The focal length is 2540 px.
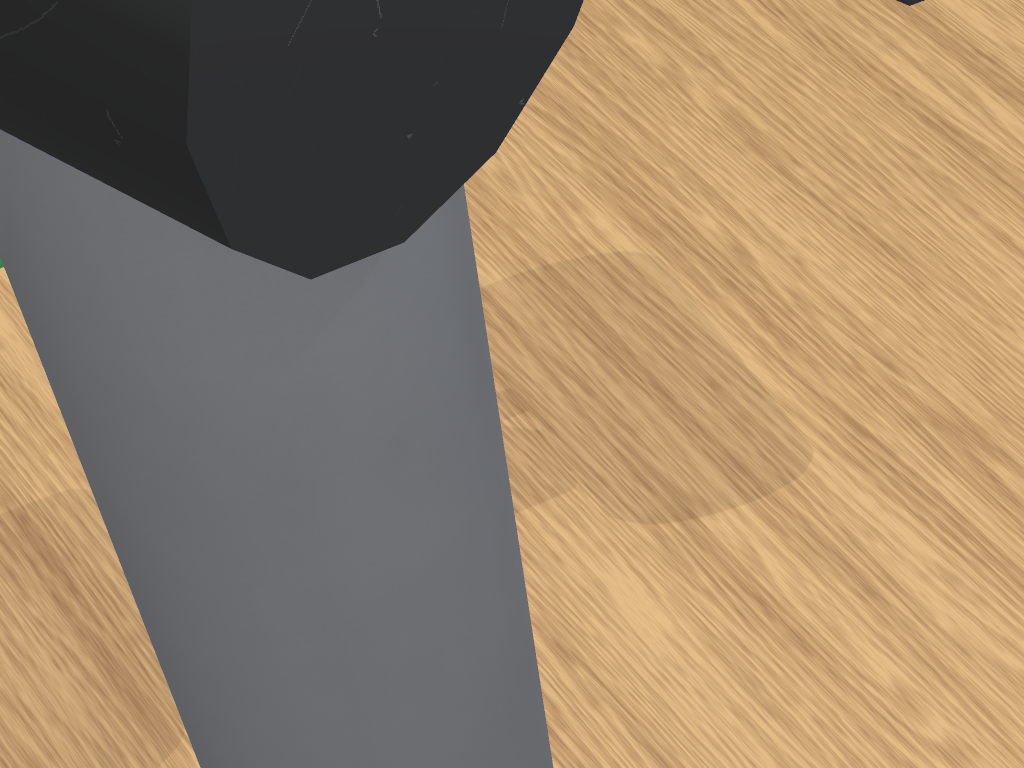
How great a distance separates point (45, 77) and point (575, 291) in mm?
849

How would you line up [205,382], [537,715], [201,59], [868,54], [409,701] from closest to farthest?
[201,59], [205,382], [409,701], [537,715], [868,54]

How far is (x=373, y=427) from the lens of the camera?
429 millimetres

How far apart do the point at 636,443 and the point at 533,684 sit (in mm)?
549

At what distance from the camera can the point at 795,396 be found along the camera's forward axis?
3.669ft

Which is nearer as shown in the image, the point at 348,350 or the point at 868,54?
the point at 348,350

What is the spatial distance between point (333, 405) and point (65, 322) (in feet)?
0.151

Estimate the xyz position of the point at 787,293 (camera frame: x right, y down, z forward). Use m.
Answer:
(0.126, -0.041, 1.161)

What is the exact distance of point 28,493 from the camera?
3.565 feet

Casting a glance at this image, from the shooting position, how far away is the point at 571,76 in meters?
1.263

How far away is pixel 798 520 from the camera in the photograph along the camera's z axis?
107.1cm

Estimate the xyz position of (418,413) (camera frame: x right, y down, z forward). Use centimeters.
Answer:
(-1.6, 0.5, 43.7)

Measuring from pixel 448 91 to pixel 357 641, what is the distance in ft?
0.487

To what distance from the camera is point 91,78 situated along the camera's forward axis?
31.3cm

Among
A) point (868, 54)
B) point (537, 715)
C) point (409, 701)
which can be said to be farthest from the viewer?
point (868, 54)

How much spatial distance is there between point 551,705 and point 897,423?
212 mm

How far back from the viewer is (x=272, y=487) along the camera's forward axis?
432 mm

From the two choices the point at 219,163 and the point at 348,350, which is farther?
the point at 348,350

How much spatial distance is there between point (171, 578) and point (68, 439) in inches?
25.74

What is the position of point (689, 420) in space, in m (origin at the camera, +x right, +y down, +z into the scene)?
(0.078, 0.016, 1.110)

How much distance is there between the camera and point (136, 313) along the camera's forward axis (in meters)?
0.394

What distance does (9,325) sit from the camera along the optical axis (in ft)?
3.784
